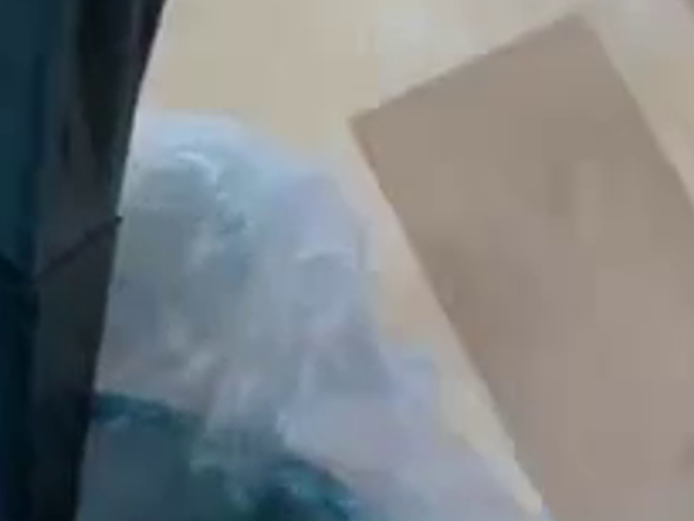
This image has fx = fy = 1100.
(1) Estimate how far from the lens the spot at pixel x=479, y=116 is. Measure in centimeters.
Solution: 17.2 cm.
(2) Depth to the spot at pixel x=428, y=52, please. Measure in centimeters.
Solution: 17.5 cm.
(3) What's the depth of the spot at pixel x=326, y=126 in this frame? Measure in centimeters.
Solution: 17.1 cm.
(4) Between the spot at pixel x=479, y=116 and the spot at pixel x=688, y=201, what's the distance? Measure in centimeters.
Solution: 3.1 cm.
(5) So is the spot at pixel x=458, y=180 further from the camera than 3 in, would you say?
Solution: Yep.
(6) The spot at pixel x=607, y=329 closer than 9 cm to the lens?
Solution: Nope.
